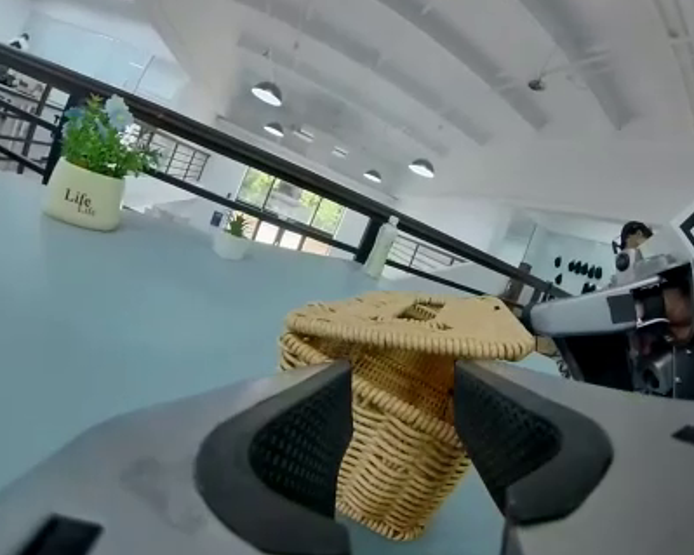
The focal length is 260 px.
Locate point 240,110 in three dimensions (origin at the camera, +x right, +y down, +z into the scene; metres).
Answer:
(-2.902, -4.118, 5.877)

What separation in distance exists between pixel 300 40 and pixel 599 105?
4859 mm

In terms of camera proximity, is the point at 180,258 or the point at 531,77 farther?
the point at 531,77

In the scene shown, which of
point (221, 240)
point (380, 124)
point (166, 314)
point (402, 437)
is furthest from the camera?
point (380, 124)

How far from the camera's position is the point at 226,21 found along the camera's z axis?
10.470ft

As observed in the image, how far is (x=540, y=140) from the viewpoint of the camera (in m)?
3.338

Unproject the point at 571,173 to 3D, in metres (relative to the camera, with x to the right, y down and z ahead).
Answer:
(3.246, -1.453, 2.759)

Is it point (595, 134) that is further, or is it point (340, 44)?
point (340, 44)

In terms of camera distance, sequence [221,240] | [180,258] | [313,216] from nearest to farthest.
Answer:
[180,258], [221,240], [313,216]

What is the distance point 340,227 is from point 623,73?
23.882 feet

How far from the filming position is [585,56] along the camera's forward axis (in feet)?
4.906

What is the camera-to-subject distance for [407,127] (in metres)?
5.172

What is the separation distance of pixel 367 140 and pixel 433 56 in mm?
3338

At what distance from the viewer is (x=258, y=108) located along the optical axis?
575.2cm

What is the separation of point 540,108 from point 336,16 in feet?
11.681

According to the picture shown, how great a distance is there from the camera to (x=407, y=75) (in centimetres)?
372.0

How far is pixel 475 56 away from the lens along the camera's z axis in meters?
2.580

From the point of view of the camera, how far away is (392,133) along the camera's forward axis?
18.635ft

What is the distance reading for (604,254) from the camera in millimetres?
3438

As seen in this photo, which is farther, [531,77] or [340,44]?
[340,44]

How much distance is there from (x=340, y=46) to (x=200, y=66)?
268.4 centimetres

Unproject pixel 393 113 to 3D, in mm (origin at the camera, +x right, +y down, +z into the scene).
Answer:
(907, -3513, 4910)

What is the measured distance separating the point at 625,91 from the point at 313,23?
185.74 inches
